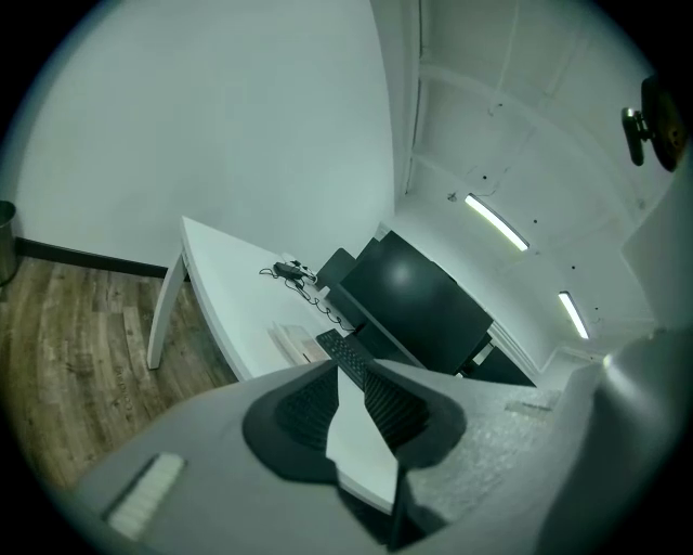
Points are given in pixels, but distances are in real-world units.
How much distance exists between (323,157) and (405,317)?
1.357 meters

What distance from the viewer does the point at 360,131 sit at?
1230mm

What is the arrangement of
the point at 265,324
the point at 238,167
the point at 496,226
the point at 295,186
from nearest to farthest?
1. the point at 265,324
2. the point at 238,167
3. the point at 295,186
4. the point at 496,226

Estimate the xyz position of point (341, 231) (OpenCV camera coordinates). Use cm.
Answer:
(-7.6, -61.3, 211.8)

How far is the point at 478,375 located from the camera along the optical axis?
0.704 meters

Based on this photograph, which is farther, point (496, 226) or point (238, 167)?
point (496, 226)

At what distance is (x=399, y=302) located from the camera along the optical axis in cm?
54.2

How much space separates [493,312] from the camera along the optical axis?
239.0 cm

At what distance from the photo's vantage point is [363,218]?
2349mm

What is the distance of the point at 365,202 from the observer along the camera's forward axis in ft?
6.914

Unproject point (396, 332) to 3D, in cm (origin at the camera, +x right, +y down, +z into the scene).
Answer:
(16.5, 18.3, 52.0)

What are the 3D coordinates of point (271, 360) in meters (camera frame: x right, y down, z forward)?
(-0.131, 0.143, 0.250)

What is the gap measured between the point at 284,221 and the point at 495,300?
3600 mm

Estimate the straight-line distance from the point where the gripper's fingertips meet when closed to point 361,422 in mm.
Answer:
278

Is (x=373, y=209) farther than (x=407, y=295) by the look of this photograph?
Yes

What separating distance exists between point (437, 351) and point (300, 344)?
0.441 meters

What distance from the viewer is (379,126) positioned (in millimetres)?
1337

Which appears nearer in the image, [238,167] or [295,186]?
[238,167]

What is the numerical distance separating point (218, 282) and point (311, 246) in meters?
1.581

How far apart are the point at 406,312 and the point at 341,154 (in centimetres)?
147.3

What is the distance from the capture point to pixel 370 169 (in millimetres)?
1729

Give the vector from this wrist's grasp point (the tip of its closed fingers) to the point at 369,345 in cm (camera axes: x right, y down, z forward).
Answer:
(7.9, 21.0, 49.7)

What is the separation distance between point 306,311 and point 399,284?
0.327 metres

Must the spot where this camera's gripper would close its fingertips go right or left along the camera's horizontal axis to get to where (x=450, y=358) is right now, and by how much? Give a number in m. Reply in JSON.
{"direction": "right", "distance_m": 0.339}

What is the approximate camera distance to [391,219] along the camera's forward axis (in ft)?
10.419

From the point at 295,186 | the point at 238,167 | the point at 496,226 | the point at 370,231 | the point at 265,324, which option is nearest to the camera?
the point at 265,324

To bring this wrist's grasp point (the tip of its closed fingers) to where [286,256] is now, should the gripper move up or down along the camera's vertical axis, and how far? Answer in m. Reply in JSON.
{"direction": "up", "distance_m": 0.159}
